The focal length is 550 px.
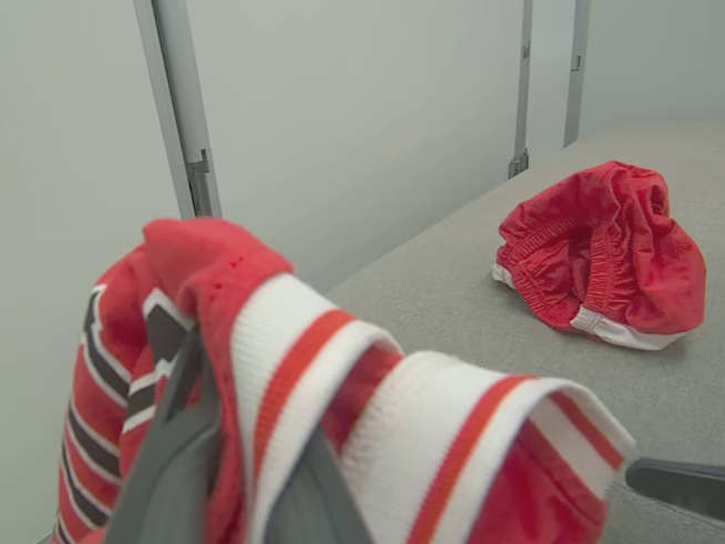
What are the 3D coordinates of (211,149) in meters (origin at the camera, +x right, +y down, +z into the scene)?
(-0.214, -0.176, 0.760)

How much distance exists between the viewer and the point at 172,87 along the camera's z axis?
699 mm

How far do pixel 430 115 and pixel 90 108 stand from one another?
77.2 cm

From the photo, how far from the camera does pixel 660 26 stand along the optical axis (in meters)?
1.271

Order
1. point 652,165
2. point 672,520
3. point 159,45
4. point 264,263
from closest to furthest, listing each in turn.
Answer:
point 264,263 < point 672,520 < point 159,45 < point 652,165

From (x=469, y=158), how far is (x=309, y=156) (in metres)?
0.588

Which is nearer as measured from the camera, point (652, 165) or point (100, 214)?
point (100, 214)

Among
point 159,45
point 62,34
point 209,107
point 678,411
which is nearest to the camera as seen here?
point 678,411

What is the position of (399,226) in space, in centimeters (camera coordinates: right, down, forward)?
(7.4, -9.7, 121.9)

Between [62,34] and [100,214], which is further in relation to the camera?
[100,214]

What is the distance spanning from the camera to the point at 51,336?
0.610m

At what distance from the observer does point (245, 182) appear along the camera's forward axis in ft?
2.717

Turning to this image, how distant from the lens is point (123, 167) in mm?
651

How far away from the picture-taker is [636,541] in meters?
0.388

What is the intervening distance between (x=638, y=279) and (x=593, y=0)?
1088 millimetres

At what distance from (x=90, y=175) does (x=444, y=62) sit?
2.712 ft

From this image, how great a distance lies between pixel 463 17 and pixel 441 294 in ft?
2.762

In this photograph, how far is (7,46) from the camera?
511mm

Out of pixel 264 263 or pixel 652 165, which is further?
pixel 652 165

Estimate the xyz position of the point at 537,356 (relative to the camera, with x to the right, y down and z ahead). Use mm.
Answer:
(146, 72, 502)

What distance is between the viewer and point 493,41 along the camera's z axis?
1352mm

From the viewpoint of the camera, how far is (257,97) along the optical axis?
80.8 centimetres

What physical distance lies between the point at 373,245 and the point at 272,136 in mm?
379
